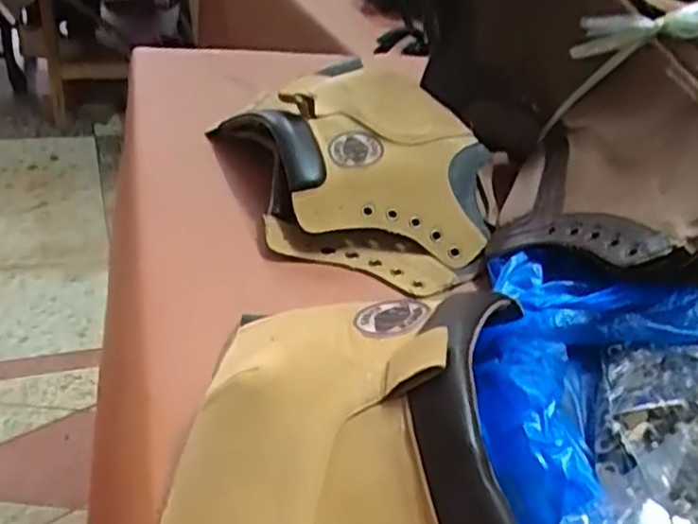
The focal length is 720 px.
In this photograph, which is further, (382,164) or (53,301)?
(53,301)

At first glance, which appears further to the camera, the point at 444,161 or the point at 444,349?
the point at 444,161

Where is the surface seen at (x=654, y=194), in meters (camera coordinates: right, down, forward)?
(0.177, -0.039, 0.416)

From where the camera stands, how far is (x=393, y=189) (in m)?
0.511

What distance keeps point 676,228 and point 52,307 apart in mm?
2005

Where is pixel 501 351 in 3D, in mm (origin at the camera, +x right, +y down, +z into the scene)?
(82, 48, 386)

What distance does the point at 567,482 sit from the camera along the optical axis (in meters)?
0.300

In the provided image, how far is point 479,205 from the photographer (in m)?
0.522

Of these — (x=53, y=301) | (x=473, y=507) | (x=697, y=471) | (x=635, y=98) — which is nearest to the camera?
(x=473, y=507)

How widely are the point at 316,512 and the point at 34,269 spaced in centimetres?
226.1

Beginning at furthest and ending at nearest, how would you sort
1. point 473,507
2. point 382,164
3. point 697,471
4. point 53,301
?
point 53,301, point 382,164, point 697,471, point 473,507

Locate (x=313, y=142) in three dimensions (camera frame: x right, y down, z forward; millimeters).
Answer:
(-26, -89, 531)

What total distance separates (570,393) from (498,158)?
1.072ft

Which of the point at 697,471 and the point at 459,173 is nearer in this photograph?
the point at 697,471

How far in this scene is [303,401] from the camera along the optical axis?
29.7 centimetres

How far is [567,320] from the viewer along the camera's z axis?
16.16 inches

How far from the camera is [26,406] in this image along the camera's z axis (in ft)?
5.113

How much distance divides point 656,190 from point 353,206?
195 millimetres

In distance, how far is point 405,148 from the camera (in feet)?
1.758

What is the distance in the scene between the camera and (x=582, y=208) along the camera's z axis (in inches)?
18.20

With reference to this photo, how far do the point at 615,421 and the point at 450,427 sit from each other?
126mm

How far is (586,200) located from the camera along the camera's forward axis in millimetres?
463

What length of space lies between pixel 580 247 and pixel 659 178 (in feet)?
0.195
